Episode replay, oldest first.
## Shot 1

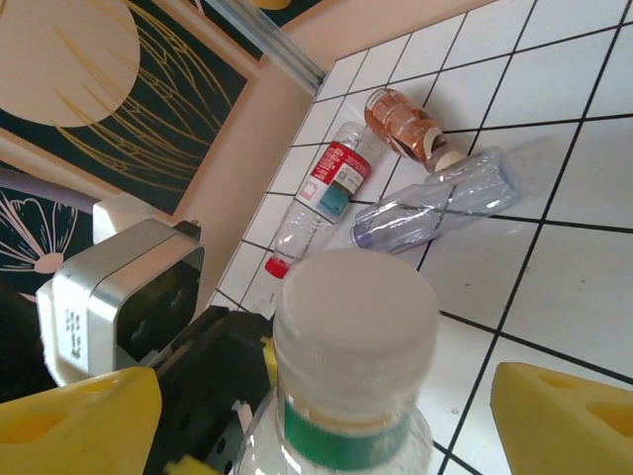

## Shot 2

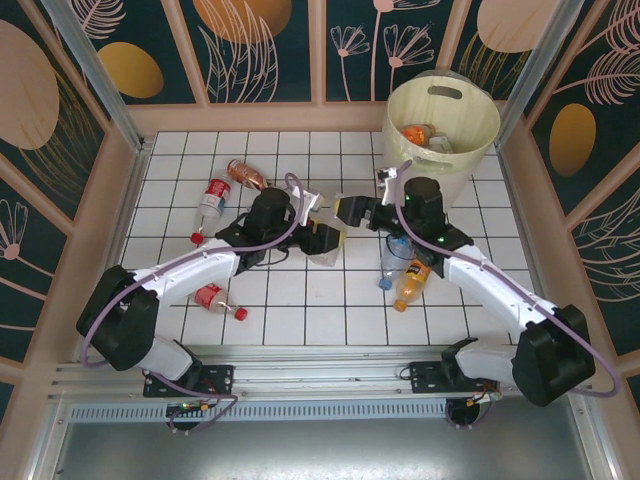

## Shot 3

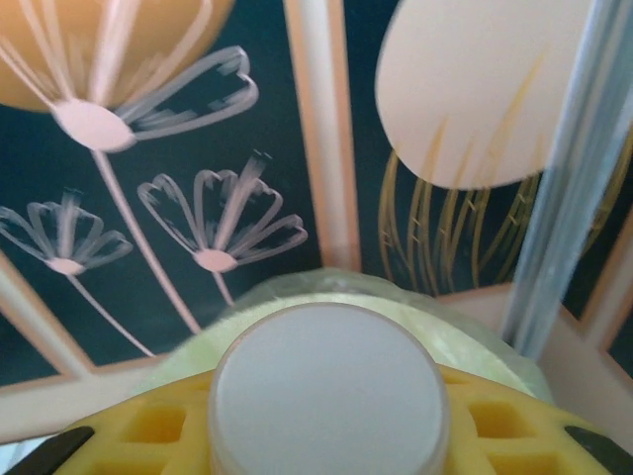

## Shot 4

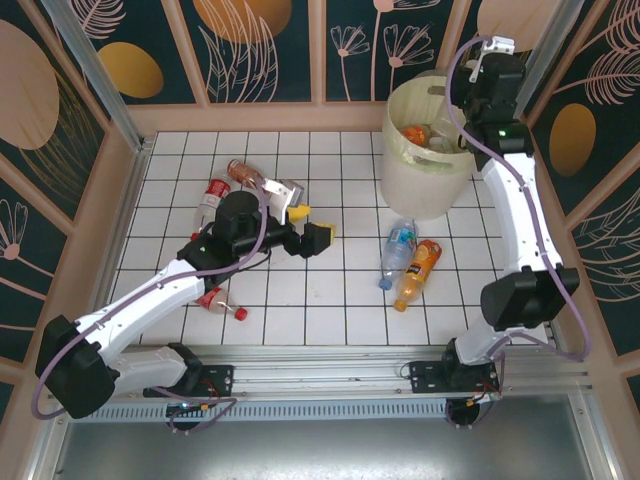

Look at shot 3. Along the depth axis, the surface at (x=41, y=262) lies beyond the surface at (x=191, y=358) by 11.4 centimetres.
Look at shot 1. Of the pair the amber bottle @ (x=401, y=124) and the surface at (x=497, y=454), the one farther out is the amber bottle @ (x=401, y=124).
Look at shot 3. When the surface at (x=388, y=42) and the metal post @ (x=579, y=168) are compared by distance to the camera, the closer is the surface at (x=388, y=42).
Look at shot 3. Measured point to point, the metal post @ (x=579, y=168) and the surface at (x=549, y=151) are 3.3 centimetres apart.
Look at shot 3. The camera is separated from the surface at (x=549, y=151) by 40.5 centimetres.
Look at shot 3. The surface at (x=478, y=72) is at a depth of 34.2 centimetres.
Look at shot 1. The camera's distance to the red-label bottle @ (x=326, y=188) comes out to 48.9 centimetres.
